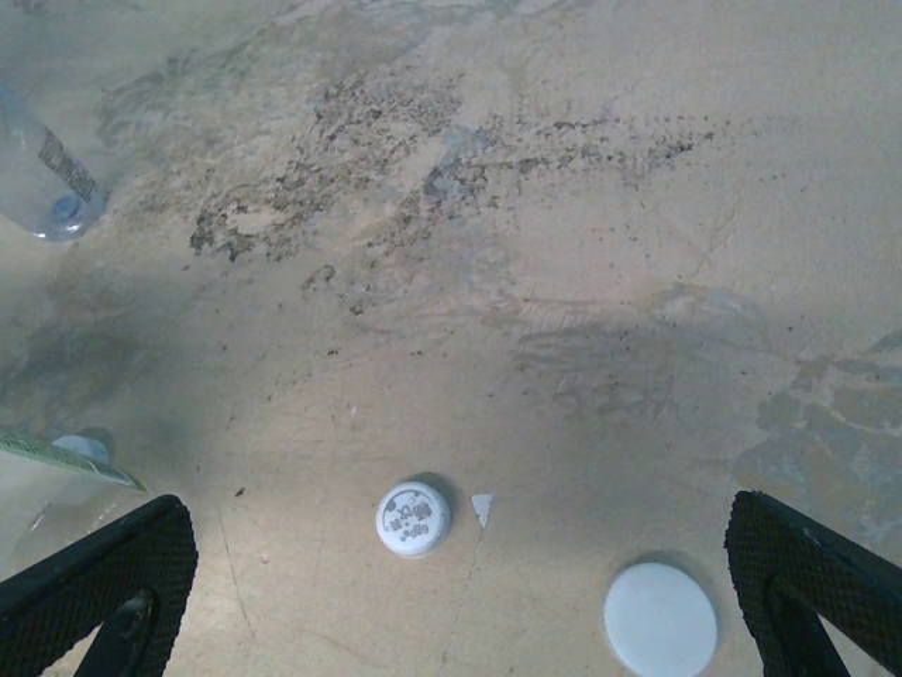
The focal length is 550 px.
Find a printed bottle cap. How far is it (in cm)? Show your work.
Location: (412, 518)
Endpoints: (385, 545), (438, 492)
Apparent size = √((438 - 385)² + (545 - 492)²) = 75 px
Actual size ≈ 3.0 cm
Depth = focal length × actual size / apparent size = 550 × 3.0 / 75 = 22.0 cm
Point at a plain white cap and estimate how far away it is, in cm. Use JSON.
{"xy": [661, 618], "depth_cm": 20.5}
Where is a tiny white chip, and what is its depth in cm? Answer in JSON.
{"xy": [482, 509], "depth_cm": 23.6}
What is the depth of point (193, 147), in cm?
37.0
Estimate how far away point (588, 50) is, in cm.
34.9
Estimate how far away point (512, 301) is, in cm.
27.8
